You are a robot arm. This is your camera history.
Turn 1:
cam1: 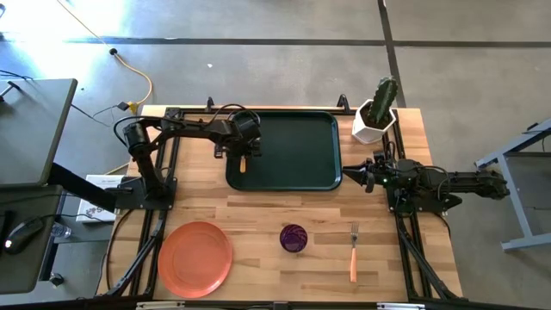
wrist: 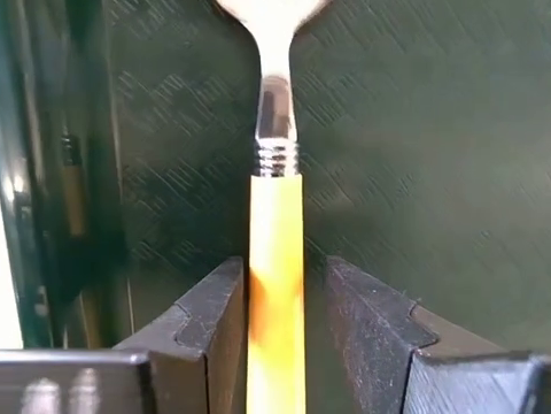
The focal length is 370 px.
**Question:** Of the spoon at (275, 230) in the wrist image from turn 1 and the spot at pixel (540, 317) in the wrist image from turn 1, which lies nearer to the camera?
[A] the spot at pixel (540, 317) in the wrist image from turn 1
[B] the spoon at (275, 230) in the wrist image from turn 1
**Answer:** B

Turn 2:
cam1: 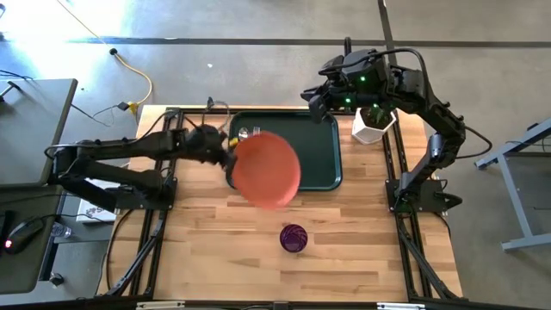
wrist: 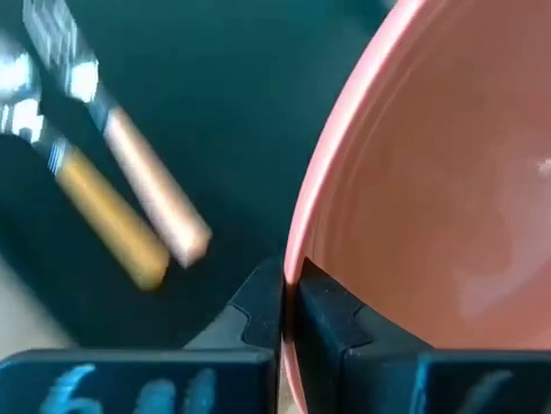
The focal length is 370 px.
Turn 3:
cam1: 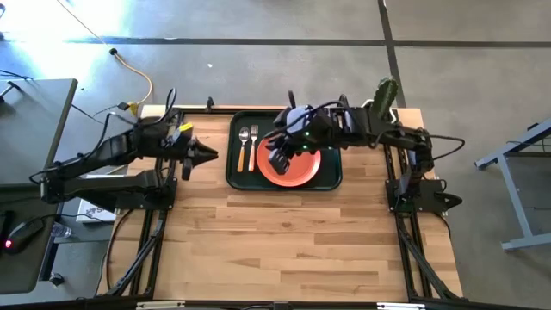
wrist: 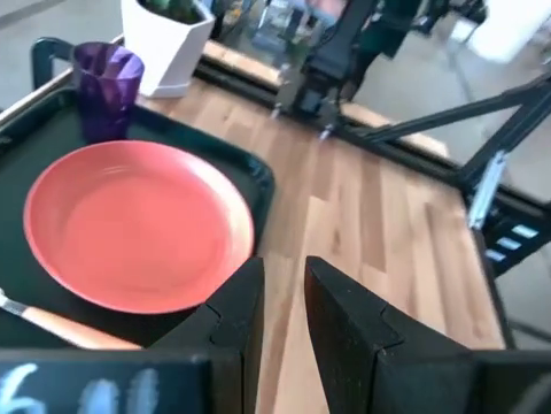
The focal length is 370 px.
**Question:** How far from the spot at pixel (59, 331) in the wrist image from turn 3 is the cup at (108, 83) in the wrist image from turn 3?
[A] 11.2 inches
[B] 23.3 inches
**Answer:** A

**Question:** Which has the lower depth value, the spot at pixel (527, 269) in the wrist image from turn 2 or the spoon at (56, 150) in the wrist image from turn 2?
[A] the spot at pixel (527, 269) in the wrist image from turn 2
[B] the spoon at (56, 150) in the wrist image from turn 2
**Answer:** A

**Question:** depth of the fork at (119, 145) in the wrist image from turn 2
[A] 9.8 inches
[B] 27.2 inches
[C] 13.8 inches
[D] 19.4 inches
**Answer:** A

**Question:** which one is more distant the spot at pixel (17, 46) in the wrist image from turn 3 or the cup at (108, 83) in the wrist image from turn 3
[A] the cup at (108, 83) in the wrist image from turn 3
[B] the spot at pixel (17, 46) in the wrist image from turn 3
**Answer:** B

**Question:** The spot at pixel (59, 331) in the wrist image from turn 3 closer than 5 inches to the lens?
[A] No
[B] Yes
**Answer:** A

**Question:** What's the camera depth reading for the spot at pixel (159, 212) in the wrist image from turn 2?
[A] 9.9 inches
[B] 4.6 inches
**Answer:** A

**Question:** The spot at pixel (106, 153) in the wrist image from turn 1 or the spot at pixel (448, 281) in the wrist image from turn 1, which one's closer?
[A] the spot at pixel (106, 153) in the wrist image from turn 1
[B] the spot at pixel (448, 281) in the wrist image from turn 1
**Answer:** A

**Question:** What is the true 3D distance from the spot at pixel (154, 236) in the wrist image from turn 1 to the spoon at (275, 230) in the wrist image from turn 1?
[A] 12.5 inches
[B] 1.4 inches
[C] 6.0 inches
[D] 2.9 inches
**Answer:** B

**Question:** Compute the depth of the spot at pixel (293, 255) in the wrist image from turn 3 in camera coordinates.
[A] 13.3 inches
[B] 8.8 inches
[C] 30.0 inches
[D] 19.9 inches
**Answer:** D

